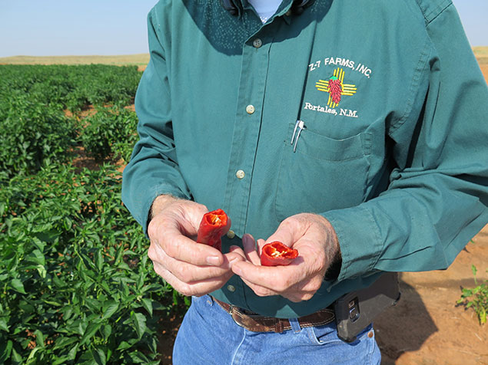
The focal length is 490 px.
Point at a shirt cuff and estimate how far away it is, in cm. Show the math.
Pixel: (356, 240)
Endpoints: (350, 208), (361, 274)
Size in pixels = sqrt((361 - 350)^2 + (274 - 208)^2) = 67 px
Actual size: about 8.5 cm
Distance from the camera = focal length * actual size / size in pixels = 490 * 8.5 / 67 = 62.2 cm
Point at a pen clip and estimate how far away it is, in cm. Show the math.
Pixel: (300, 129)
Endpoints: (293, 151), (300, 120)
Size in pixels = sqrt((300 - 293)^2 + (151 - 120)^2) = 32 px
Actual size: about 4.2 cm
Distance from the camera = focal length * actual size / size in pixels = 490 * 4.2 / 32 = 64.3 cm
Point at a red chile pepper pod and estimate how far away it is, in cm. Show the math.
Pixel: (213, 228)
Endpoints: (207, 244), (221, 209)
Size in pixels = sqrt((221 - 207)^2 + (244 - 209)^2) = 38 px
Actual size: about 4.4 cm
Distance from the camera = focal length * actual size / size in pixels = 490 * 4.4 / 38 = 56.7 cm
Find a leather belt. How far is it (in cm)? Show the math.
Pixel: (272, 321)
Endpoints: (212, 298), (333, 320)
Size in pixels = sqrt((333 - 212)^2 + (320 - 298)^2) = 123 px
Actual size: about 18.6 cm
Distance from the camera = focal length * actual size / size in pixels = 490 * 18.6 / 123 = 74.1 cm
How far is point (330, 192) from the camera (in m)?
0.67
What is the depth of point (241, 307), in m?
0.74
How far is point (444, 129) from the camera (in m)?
0.64
